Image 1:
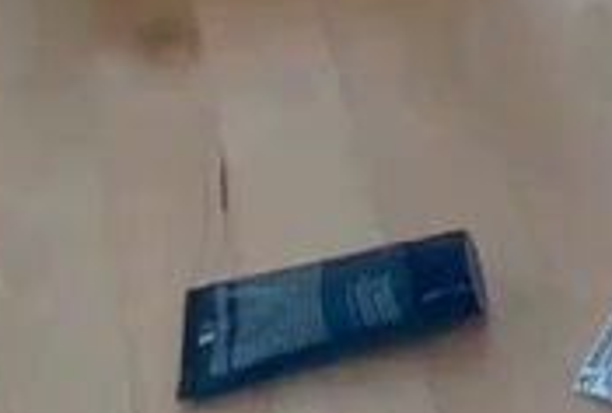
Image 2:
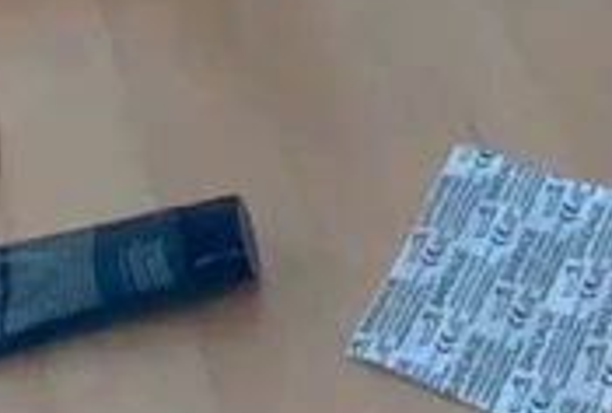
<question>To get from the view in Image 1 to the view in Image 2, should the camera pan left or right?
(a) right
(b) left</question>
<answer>(a)</answer>
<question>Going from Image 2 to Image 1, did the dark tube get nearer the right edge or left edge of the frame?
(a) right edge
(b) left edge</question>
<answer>(a)</answer>
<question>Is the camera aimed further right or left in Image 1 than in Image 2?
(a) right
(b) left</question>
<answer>(b)</answer>
